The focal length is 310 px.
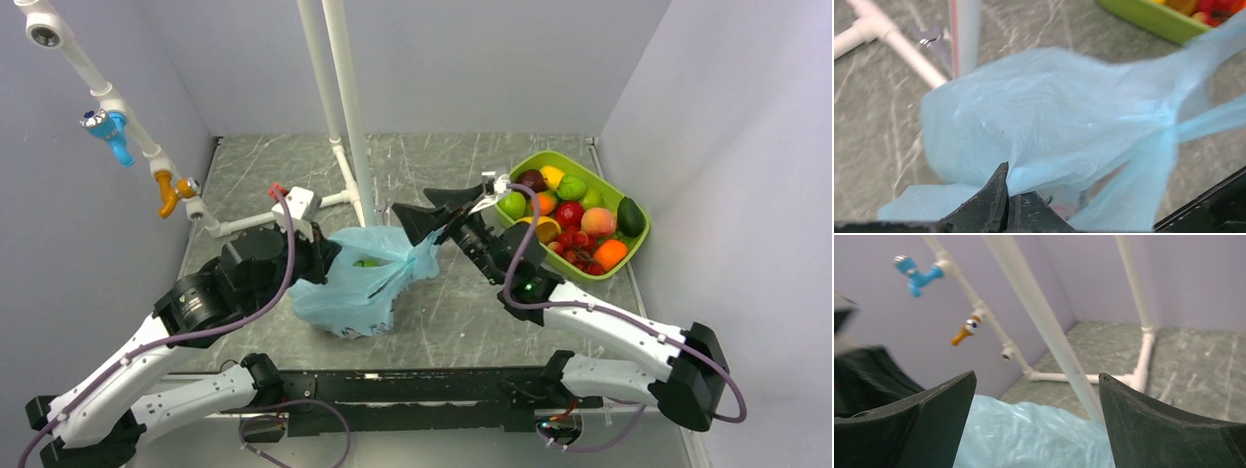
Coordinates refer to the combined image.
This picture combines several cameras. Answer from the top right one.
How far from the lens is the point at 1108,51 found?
0.573 metres

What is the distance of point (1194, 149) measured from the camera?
0.542 m

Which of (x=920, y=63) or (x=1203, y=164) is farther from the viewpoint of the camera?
(x=1203, y=164)

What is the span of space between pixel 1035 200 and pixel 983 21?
0.486 meters

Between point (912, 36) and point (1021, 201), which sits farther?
point (912, 36)

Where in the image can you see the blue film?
(1052, 119)

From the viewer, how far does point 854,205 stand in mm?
380

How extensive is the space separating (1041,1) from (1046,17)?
37 millimetres

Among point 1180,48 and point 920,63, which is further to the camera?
point 1180,48

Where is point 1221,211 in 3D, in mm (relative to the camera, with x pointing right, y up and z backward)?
(292, -153, -496)

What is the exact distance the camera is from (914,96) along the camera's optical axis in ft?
1.487

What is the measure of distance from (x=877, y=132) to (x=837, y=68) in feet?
0.385

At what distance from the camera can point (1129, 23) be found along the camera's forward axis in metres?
0.610

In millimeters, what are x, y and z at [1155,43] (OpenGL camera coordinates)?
(221, 140, -609)

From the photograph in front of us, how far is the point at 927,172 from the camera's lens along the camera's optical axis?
418 mm

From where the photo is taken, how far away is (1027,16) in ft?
1.833

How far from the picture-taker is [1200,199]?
51.0 centimetres

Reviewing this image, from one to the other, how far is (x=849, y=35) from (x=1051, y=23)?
0.328 metres
